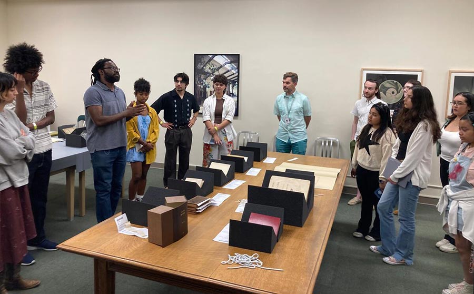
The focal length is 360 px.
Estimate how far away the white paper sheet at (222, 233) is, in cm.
193.7
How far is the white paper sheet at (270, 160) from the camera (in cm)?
378.6
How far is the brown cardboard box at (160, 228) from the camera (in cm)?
182.3
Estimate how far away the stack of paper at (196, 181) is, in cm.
255.5
